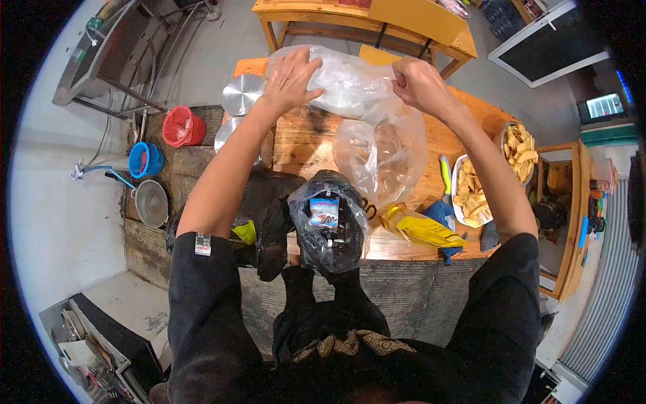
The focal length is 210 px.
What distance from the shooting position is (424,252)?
57.8cm

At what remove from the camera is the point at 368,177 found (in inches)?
12.03

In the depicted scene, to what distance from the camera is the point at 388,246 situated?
561mm

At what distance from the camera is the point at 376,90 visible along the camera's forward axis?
361mm

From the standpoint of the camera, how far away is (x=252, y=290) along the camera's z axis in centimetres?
129.2

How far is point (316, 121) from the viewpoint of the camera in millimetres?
545

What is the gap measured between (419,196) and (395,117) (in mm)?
282

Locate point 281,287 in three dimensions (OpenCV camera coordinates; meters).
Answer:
(-0.319, 0.569, 1.284)

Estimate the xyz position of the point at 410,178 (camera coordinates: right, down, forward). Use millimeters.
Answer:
(141, -42, 336)

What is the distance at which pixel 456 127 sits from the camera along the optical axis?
227 mm

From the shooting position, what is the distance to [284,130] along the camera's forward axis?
535 mm

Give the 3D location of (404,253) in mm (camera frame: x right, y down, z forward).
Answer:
(225, 150, 572)

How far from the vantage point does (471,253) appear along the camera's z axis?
1.977 feet
